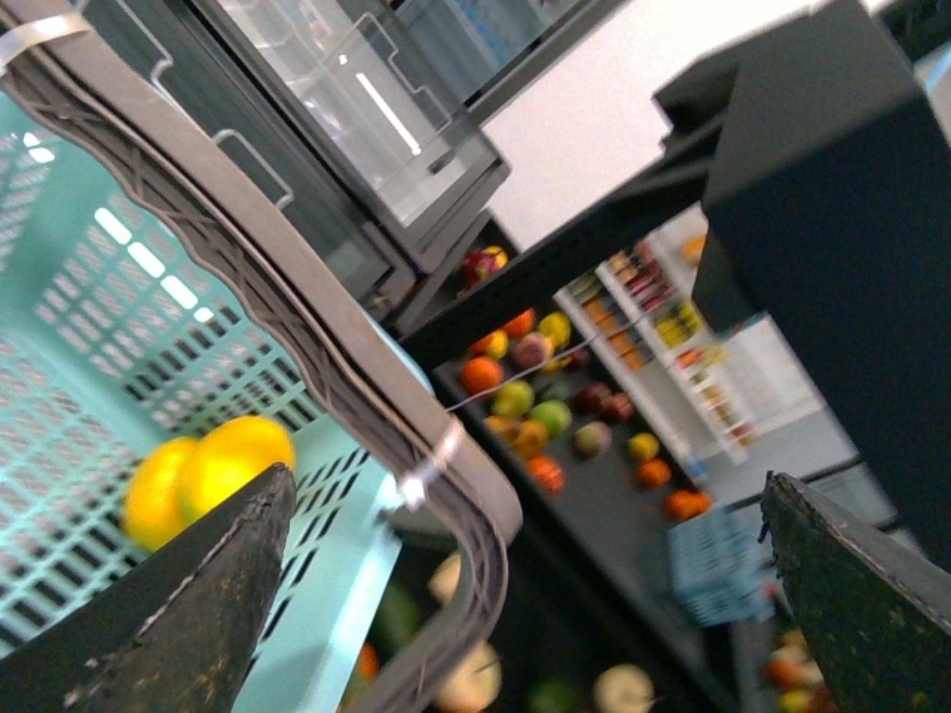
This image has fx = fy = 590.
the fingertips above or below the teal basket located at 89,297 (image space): below
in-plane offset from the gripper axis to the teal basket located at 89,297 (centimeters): 26.2 left, 8.7 down
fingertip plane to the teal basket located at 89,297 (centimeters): 28.0
